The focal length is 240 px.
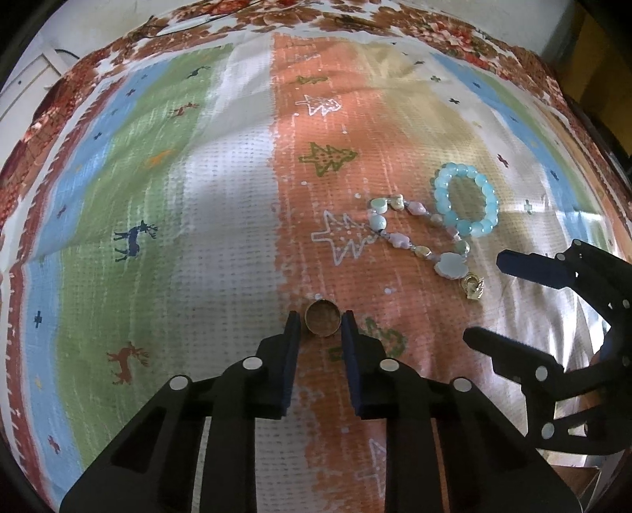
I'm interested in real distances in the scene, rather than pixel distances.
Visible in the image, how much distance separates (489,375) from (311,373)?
0.111 m

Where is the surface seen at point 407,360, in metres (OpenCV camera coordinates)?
(0.046, 0.054, 0.116)

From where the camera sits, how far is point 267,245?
135 mm

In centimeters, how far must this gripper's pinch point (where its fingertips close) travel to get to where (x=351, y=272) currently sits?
3.3

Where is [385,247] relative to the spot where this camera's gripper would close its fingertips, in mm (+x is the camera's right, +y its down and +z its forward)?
(39, -43, 12)

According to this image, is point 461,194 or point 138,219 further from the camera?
point 461,194

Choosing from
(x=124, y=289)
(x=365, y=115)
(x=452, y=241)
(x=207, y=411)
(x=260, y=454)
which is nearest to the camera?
(x=207, y=411)

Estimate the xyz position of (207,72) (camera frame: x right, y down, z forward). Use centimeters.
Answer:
(-14.6, -24.2, 21.6)

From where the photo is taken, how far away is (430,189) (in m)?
0.162

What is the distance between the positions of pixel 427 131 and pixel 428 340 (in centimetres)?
18.6

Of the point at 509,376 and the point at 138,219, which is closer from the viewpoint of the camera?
the point at 509,376

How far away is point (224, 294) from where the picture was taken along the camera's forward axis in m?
0.121

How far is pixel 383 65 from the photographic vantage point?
0.823ft

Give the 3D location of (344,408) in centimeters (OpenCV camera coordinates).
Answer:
(1.2, 7.2, 10.3)

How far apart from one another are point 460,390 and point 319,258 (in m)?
0.098

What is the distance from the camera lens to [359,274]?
134mm

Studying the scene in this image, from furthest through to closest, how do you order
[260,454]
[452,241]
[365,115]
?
[365,115], [452,241], [260,454]

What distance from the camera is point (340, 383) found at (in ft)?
0.357

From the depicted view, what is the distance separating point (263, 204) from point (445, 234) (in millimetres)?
121

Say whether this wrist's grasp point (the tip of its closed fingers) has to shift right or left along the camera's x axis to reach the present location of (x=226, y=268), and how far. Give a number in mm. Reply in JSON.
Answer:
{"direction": "left", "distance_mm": 52}

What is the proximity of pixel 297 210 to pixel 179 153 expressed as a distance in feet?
0.376

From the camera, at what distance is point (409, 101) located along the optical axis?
0.213m

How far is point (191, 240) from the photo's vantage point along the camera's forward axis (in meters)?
0.132

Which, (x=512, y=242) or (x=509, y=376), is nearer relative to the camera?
(x=509, y=376)

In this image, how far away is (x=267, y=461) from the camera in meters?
0.087

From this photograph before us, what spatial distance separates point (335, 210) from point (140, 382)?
156 millimetres

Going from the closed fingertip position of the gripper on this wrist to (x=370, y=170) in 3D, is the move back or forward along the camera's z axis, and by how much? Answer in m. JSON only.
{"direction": "forward", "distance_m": 0.033}
